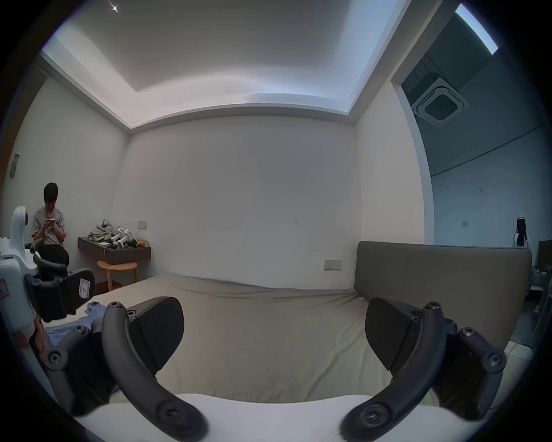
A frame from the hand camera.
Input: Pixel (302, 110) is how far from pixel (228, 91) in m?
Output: Pixel (302, 110) lies at a distance from pixel (228, 91) of about 0.92 m.
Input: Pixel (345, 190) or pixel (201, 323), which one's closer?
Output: Looking at pixel (201, 323) and pixel (345, 190), what sits nearer the lens is pixel (201, 323).
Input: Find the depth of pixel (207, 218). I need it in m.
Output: In this image, the depth of pixel (207, 218) is roughly 1.54 m.
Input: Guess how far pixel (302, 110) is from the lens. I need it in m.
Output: The depth of pixel (302, 110) is 1.50 m.
